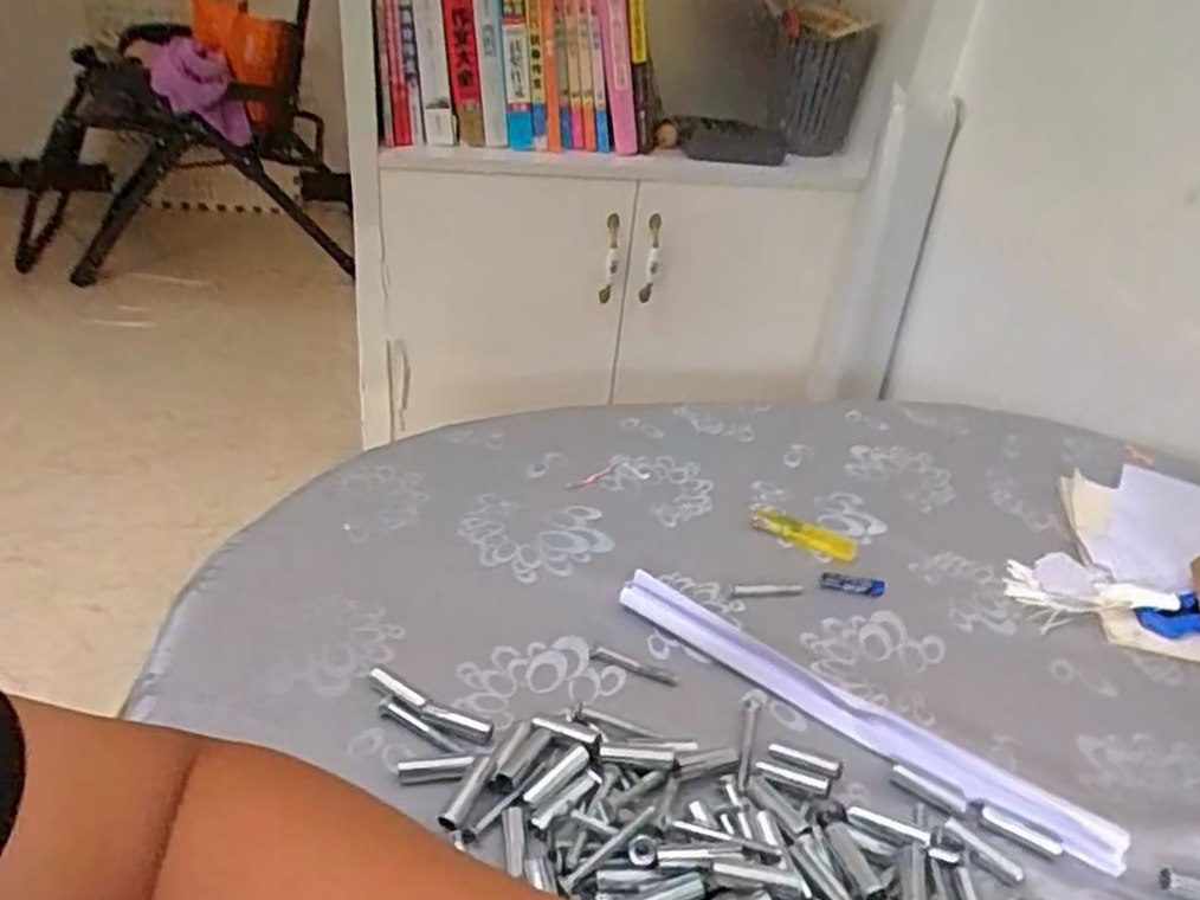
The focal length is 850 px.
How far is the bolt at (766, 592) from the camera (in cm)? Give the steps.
Edges: (727, 592), (804, 591)
Physical size ≈ 5.2 cm
Size in pixels = √((804 − 727)² + (592 − 591)²) = 77 px
Distance = focal length × physical size / size in pixels = 850 × 5.2 / 77 = 57.4 cm
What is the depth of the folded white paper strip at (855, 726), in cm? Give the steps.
Edges: (620, 590), (1126, 864)
Physical size ≈ 33.2 cm
Size in pixels = √((1126 − 620)² + (864 − 590)²) = 575 px
Distance = focal length × physical size / size in pixels = 850 × 33.2 / 575 = 49.1 cm
